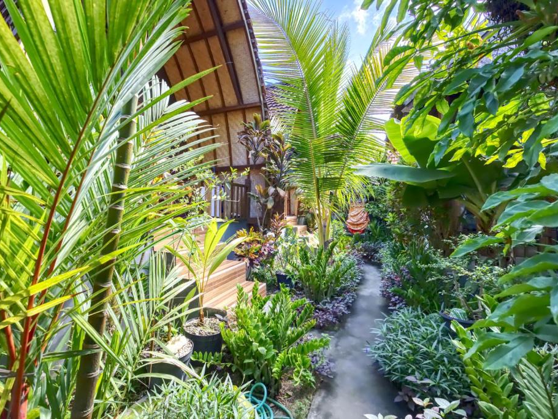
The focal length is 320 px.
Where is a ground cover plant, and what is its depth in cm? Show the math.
Pixel: (271, 338)
Edges: (239, 286), (298, 383)
Span in the image = sqrt((298 - 239)^2 + (383 - 286)^2) = 114 px
Actual span: about 77.8 cm
Distance from the camera = focal length * actual span / span in the image = 320 * 77.8 / 114 = 218.4 cm
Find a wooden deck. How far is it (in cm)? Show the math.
Pixel: (217, 278)
Edges: (161, 241), (264, 294)
Span in the image = sqrt((264 - 161)^2 + (294 - 241)^2) = 116 px
Actual span: about 117.1 cm
Distance from the camera = focal length * actual span / span in the image = 320 * 117.1 / 116 = 323.0 cm
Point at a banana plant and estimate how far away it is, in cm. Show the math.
Pixel: (439, 172)
Edges: (387, 137), (503, 207)
Span in the image = sqrt((503 - 387)^2 + (207 - 137)^2) = 135 px
Actual span: about 132.0 cm
Distance from the camera = focal length * actual span / span in the image = 320 * 132.0 / 135 = 312.9 cm
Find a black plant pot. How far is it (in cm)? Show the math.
Pixel: (167, 370)
Edges: (149, 382), (194, 349)
Span in the image = sqrt((194 - 149)^2 + (382 - 349)^2) = 56 px
Actual span: about 33.5 cm
Distance from the camera = focal length * actual span / span in the image = 320 * 33.5 / 56 = 191.4 cm
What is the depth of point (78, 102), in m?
0.697
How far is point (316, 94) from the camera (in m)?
3.598
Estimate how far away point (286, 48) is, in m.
3.566
